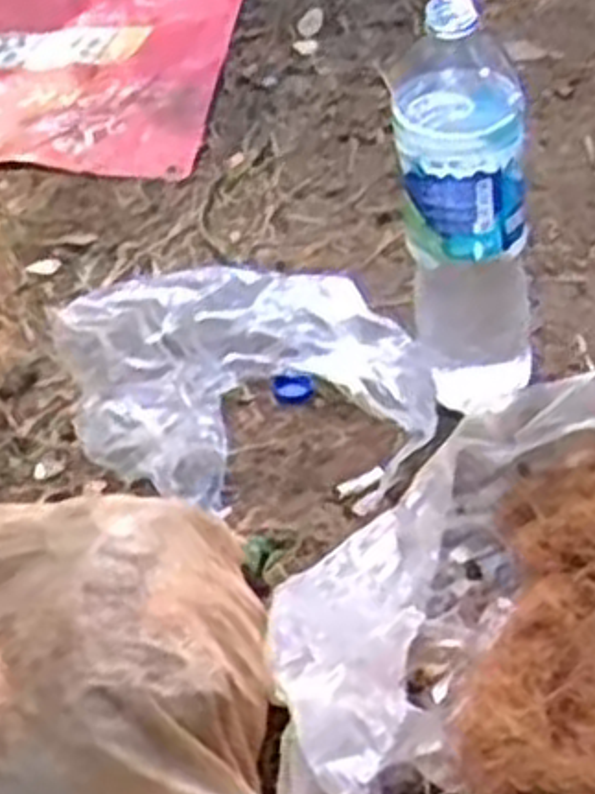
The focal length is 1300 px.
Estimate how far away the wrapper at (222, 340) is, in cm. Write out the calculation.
Edge pixels: (77, 389), (435, 392)
True size ≈ 25.4 cm
Size in pixels = √((435 − 77)² + (392 − 389)²) = 358 px
Depth = focal length × true size / size in pixels = 1300 × 25.4 / 358 = 92.2 cm
